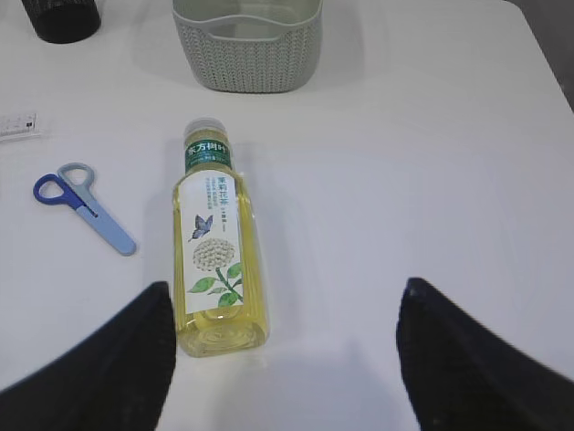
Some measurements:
> What depth does the camera see the basket at x=247, y=46 at?
The basket at x=247, y=46 sits about 434 millimeters away.
> Distance from camera: which is greater, the bottle at x=218, y=247 or the spot at x=449, y=318?
My answer is the bottle at x=218, y=247.
> Estimate the distance from the camera to the spot at x=113, y=122.
It's about 471 millimeters away.
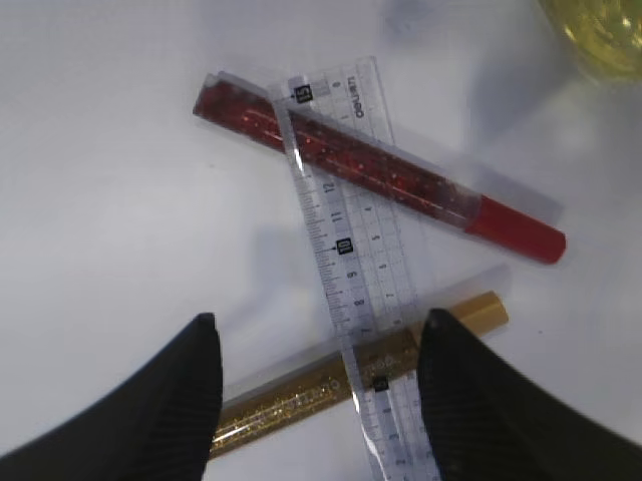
> What depth does the camera see the red glitter glue tube at x=376, y=170 at?
The red glitter glue tube at x=376, y=170 sits about 162 millimeters away.
> Distance from camera: which is greater, the spot at x=120, y=20 or the spot at x=191, y=401?
My answer is the spot at x=120, y=20.
> Estimate the distance from the camera to the spot at x=43, y=362.
It's about 181 millimeters away.
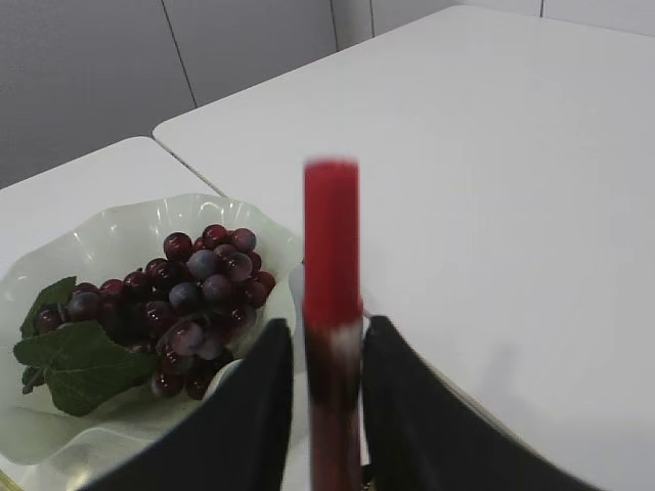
> What depth does the camera see the plate at x=124, y=431 at?
The plate at x=124, y=431 sits about 252 millimeters away.
> Distance from camera: which is greater, the spot at x=535, y=77 or the spot at x=128, y=219?
My answer is the spot at x=535, y=77.
> Estimate the distance from the camera to the spot at x=47, y=475.
It's about 291 millimeters away.
